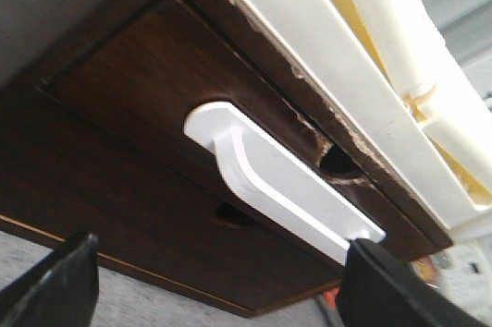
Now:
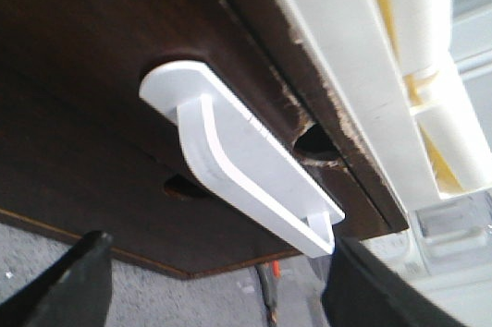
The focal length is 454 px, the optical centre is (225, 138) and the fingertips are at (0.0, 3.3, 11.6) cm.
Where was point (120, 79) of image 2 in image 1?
[169, 122]
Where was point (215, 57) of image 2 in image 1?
[238, 97]
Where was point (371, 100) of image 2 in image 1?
[378, 119]
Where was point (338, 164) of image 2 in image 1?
[364, 181]
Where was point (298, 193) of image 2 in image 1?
[333, 212]
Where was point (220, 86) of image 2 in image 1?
[245, 119]
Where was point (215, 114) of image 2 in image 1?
[244, 142]
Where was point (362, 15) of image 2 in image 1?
[351, 51]
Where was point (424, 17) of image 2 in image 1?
[403, 44]
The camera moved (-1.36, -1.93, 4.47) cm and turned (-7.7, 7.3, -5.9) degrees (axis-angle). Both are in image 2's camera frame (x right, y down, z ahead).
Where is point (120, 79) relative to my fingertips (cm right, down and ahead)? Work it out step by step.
Same point in image 1: (169, 122)
Lens distortion: small
Corrected for the turn = (169, 122) rotated by (7.7, -7.3, 5.9) degrees = (113, 50)
Parallax in y = 50 - 79 = -29 px
Pixels from centre = 50 - 138 = -88 px
Depth = (focal length * move down - pixels from centre * move ahead) / parallax = (454 * (-1.93) - (-88) * 4.47) / (-29) = (-876.22 - (-393.36)) / (-29) = -482.86 / (-29) = 16.7 cm
Right of the camera = (x - centre x) * depth / focal length = (120 - 225) * 16.7 / 454 = -3.9 cm
Down from the camera = (y - centre y) * depth / focal length = (79 - 138) * 16.7 / 454 = -2.2 cm
From the fingertips = (right, down, depth) - fingertips = (-3.9, -2.2, 16.7) - (0.0, 3.3, 11.6) = (-3.9, -5.5, 5.1) cm
Between the fingers? no
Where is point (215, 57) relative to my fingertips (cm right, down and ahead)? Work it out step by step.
Same point in image 1: (238, 97)
Lens distortion: small
Corrected for the turn = (238, 97) rotated by (7.7, -7.3, 5.9) degrees = (187, 33)
Parallax in x = 187 - 215 = -28 px
Pixels from centre = 187 - 225 = -38 px
Depth = (focal length * move right - pixels from centre * move ahead) / parallax = (454 * (-1.36) - (-38) * 4.47) / (-28) = (-617.44 - (-169.86)) / (-28) = -447.58 / (-28) = 16.0 cm
Right of the camera = (x - centre x) * depth / focal length = (215 - 225) * 16.0 / 454 = -0.4 cm
Down from the camera = (y - centre y) * depth / focal length = (57 - 138) * 16.0 / 454 = -2.9 cm
From the fingertips = (right, down, depth) - fingertips = (-0.4, -2.9, 16.0) - (0.0, 3.3, 11.6) = (-0.4, -6.2, 4.4) cm
Between the fingers? no
